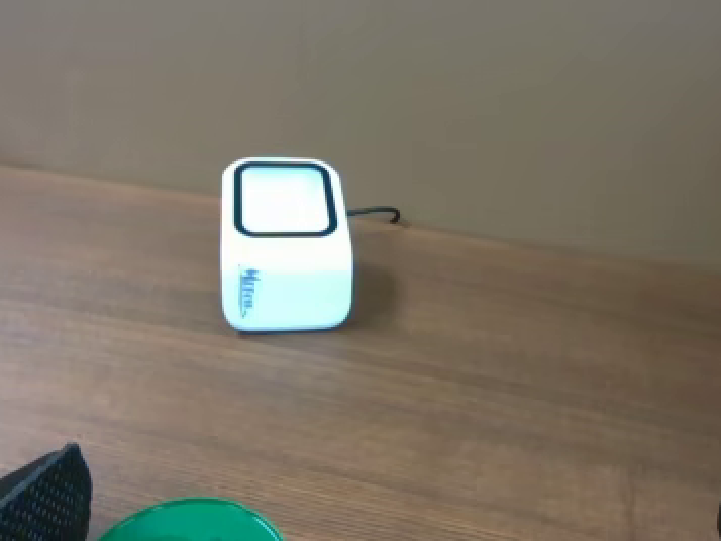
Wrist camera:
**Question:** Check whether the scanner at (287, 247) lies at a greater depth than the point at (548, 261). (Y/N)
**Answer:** N

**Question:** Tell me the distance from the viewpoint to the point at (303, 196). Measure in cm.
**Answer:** About 48.9 cm

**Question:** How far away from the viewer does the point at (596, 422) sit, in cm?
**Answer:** About 39.5 cm

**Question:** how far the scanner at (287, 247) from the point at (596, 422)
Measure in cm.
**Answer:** About 22.9 cm

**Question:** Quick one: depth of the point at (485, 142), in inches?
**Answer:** About 23.1 in

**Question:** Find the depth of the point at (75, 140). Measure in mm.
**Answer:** About 692 mm

